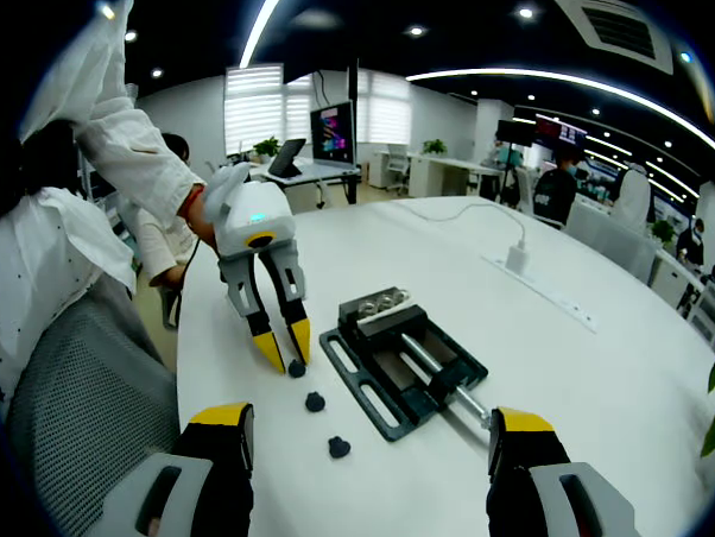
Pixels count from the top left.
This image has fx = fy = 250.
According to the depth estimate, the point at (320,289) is 38.1 cm from the camera.
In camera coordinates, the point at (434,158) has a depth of 338.9 cm.
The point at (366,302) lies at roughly 27.0 cm from the camera.
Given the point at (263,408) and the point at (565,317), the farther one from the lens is the point at (565,317).
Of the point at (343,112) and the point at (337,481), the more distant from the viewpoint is the point at (343,112).
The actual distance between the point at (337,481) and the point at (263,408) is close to 10.0 cm.
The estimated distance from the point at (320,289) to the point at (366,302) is 13.0 cm.
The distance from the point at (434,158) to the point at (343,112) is 312.3 cm.
